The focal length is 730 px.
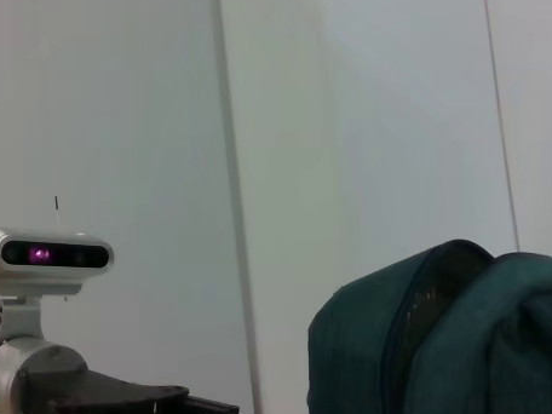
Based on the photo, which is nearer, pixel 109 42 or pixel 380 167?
pixel 380 167

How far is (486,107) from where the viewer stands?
0.804 metres

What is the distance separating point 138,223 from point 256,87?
35.7 centimetres

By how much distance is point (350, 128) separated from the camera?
1.055 m

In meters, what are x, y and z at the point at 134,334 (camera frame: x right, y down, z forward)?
(-0.275, 0.249, 1.427)

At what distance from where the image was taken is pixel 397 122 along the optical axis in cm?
95.0

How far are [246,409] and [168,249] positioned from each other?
1.176 feet

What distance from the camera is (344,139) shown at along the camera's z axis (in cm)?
107.2

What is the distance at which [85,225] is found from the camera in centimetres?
141.6

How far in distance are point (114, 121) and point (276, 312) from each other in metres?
0.493

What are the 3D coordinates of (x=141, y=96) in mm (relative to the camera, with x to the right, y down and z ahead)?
(-268, -220, 1454)

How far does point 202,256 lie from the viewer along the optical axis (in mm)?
1458

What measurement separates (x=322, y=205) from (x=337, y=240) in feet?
0.212

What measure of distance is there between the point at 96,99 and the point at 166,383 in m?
0.571

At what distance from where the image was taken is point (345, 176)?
1081mm

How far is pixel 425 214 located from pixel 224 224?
62.7cm

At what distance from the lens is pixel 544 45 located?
72.4 cm

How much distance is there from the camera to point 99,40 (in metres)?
1.439

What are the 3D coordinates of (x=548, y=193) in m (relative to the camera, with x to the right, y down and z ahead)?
(0.270, -0.014, 0.736)

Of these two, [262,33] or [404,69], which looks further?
[262,33]
